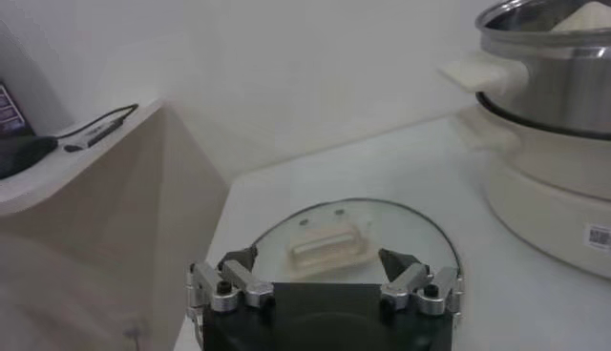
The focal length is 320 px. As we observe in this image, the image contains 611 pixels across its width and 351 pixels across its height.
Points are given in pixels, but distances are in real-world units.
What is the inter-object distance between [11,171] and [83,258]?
0.54m

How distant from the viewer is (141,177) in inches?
28.16

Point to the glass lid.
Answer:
[401,224]

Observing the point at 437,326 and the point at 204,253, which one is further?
the point at 204,253

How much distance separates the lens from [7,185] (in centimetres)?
37.6

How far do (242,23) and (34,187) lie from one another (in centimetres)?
40.0

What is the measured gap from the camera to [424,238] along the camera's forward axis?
389 millimetres

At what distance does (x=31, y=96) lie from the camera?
62.6cm

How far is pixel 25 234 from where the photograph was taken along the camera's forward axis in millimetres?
804

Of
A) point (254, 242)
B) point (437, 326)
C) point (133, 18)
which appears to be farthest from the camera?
point (133, 18)

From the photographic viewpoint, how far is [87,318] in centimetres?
97.1

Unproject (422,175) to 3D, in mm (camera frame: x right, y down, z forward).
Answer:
(183, -3, 498)

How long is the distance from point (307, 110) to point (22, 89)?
569mm

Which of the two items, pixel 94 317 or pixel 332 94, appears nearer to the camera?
pixel 332 94

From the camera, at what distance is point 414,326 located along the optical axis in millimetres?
132

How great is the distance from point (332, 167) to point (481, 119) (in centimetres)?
31.1

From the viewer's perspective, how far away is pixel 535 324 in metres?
0.28

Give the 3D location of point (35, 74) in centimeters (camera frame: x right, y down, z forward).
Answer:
(-52.7, -19.8, 60.4)
